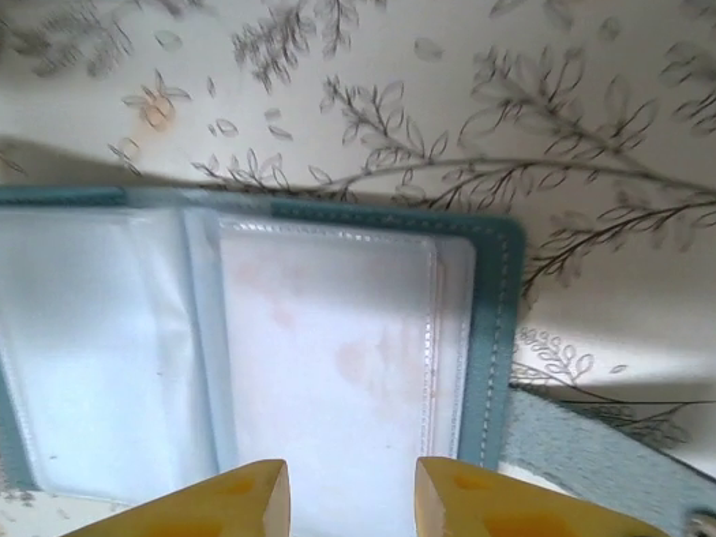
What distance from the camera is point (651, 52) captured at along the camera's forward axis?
3.69 inches

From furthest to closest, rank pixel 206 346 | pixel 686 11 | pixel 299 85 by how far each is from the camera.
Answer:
pixel 206 346, pixel 299 85, pixel 686 11

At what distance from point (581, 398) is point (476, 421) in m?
0.02

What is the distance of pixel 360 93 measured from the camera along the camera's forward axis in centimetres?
11.3

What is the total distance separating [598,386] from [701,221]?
0.04m

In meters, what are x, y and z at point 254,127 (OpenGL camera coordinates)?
(-0.024, 0.033, -0.124)

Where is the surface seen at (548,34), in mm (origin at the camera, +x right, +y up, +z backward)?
(35, 43, -98)

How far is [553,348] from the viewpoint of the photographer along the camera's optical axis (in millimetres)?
119

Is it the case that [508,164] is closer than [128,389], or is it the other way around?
[508,164]

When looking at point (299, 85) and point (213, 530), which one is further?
point (299, 85)

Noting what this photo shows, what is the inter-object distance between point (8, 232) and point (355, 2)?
0.341ft

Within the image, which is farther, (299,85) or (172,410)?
(172,410)

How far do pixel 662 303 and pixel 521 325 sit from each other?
2.8 centimetres

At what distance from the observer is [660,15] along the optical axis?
91 millimetres

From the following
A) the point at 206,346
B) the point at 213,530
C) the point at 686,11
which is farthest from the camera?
the point at 206,346

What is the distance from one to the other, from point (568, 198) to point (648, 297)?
0.086 feet

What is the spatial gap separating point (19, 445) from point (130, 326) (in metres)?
0.07

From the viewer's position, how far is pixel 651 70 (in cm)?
9.5

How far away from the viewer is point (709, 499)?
95 millimetres

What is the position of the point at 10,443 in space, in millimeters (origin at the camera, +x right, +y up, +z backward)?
(-113, -57, -168)

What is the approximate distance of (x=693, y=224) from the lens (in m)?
0.10

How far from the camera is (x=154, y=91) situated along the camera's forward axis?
0.424 ft

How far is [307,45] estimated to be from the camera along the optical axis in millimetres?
113
